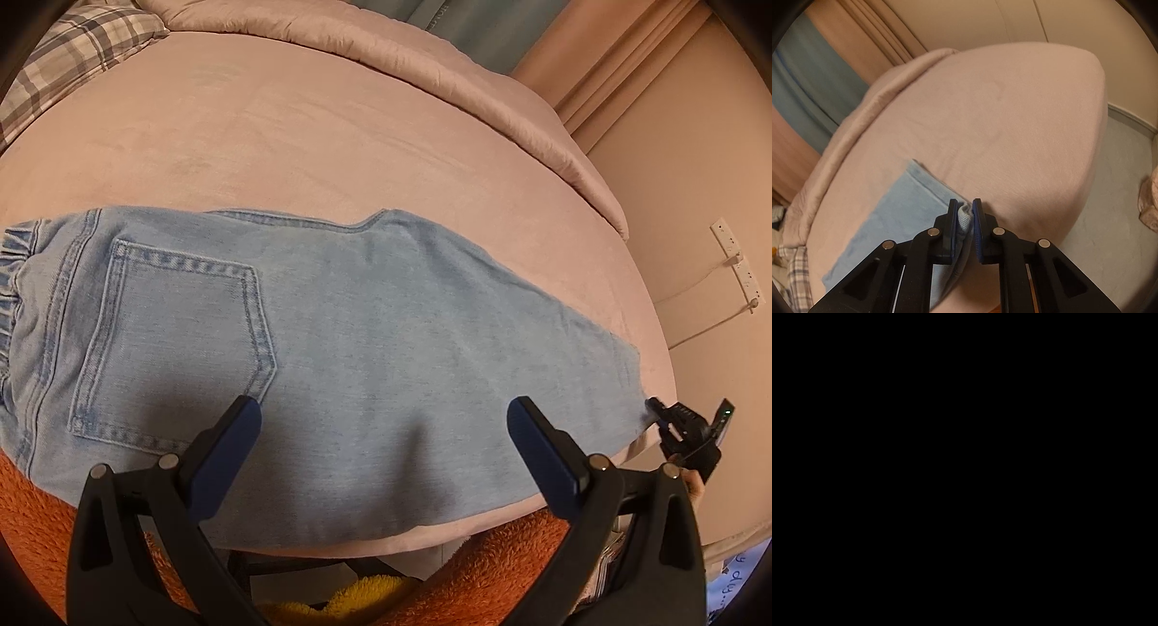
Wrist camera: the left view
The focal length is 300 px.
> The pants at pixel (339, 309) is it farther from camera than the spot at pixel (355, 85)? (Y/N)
N
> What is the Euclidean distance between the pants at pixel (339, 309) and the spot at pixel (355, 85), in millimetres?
421 millimetres
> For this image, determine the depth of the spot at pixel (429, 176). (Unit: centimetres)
30.8 centimetres
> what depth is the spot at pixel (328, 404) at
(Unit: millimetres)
149 millimetres
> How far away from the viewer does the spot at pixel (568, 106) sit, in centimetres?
105.2 centimetres
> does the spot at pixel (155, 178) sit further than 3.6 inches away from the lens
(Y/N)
Y
